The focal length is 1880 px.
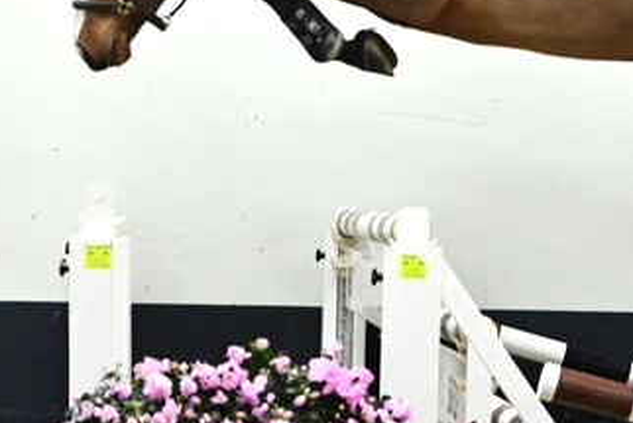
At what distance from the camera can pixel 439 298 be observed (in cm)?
370

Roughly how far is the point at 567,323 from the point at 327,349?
1.22 m

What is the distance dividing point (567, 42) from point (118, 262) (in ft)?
4.73

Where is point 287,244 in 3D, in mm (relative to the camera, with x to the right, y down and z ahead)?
(-72, 84, 4770)

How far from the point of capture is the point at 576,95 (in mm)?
4746

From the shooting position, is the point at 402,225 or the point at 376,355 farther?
the point at 376,355

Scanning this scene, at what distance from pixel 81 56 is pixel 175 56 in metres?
0.23

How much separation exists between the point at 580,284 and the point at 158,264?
107 cm

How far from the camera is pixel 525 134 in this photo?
4.75 m

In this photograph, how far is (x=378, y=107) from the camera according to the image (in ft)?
15.6

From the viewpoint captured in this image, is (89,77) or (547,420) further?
(89,77)

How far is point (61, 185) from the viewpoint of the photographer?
477 centimetres

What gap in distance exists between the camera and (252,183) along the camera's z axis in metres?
4.76

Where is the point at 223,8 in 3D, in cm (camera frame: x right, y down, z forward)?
(-23, -51, 474)

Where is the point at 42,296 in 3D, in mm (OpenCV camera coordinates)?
(-691, 213, 4799)

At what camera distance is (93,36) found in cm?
467

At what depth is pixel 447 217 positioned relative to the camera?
475 centimetres

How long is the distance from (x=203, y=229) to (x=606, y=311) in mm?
1045

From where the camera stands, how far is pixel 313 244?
4.77 meters

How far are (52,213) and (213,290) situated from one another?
0.45 meters

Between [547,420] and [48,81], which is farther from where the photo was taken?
[48,81]
